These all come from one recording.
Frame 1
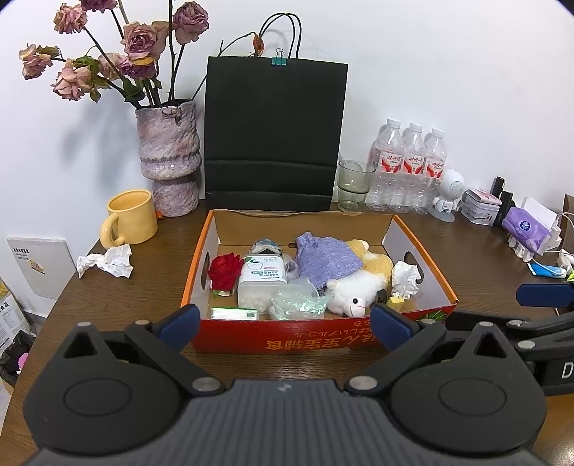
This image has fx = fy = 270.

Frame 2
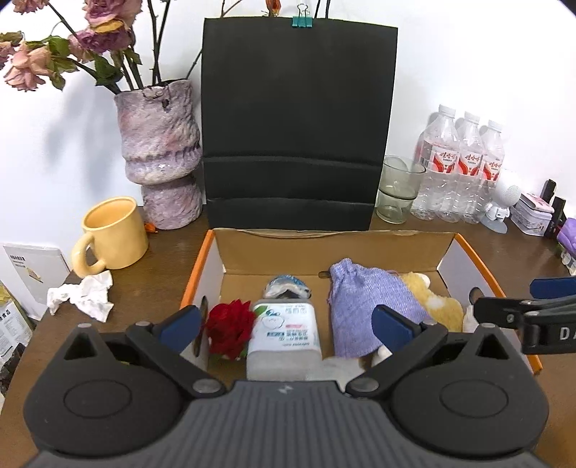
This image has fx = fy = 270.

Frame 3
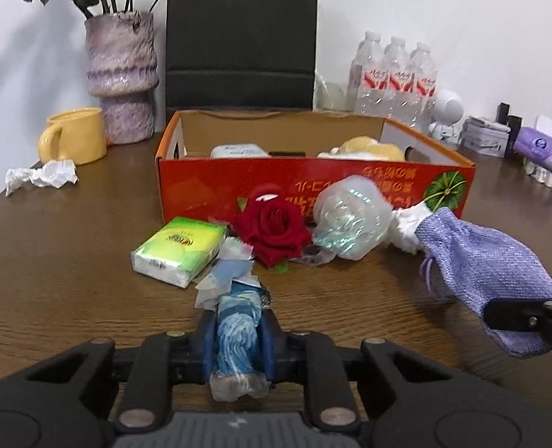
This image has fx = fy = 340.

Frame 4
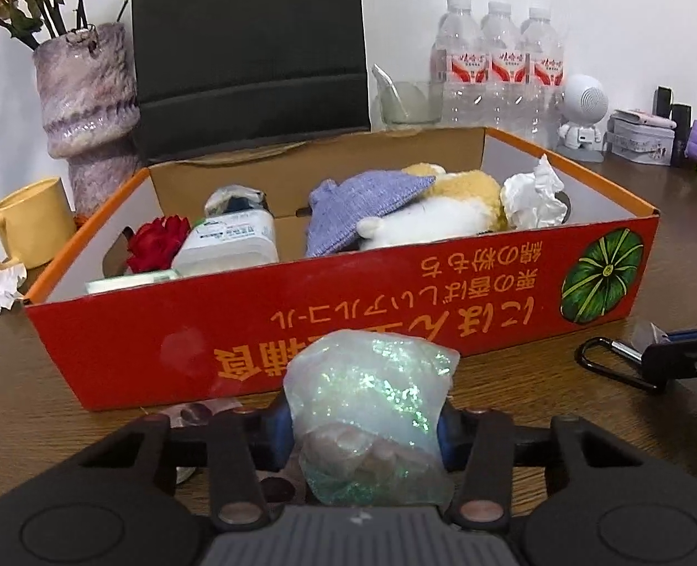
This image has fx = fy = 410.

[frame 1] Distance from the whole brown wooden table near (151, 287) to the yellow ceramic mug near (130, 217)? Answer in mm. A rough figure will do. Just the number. 148
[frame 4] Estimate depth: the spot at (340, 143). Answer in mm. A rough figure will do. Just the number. 363
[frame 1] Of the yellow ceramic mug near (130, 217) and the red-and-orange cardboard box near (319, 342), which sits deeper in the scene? yellow ceramic mug
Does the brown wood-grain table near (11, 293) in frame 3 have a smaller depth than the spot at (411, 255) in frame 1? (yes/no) Yes
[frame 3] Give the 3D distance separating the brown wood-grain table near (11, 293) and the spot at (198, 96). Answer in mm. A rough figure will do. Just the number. 446
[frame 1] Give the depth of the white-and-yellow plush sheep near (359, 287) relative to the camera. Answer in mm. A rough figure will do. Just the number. 345
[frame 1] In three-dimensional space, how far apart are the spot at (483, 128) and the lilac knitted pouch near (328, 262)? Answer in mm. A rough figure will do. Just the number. 638
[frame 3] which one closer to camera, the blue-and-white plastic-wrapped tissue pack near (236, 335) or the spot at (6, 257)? blue-and-white plastic-wrapped tissue pack near (236, 335)
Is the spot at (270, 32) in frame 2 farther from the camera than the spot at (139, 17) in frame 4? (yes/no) No
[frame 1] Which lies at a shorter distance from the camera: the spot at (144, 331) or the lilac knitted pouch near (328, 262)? spot at (144, 331)
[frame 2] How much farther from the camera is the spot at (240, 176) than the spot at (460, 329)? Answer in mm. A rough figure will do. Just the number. 154
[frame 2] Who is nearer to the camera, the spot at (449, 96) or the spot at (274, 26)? spot at (274, 26)
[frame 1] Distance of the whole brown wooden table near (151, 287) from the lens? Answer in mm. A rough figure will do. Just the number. 383
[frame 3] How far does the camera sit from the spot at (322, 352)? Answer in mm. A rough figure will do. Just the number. 92
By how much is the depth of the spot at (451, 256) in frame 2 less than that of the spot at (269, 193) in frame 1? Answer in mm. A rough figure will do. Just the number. 201
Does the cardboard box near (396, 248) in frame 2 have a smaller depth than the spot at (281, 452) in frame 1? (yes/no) No
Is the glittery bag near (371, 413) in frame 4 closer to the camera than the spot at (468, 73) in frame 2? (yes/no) Yes
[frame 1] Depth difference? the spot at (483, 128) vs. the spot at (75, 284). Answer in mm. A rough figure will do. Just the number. 200
